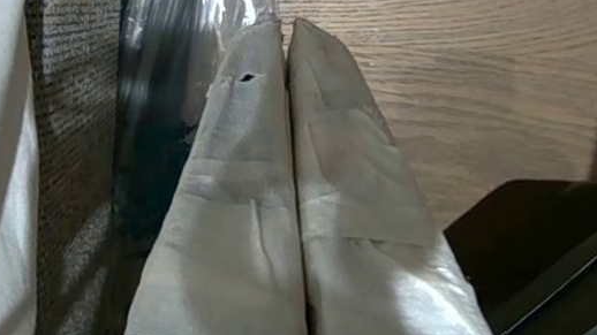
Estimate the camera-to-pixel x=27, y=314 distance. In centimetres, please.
I'd say 24.8 centimetres.
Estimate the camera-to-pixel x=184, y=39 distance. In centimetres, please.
I'd say 52.8 centimetres.
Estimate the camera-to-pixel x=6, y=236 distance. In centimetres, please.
I'd say 23.6 centimetres.
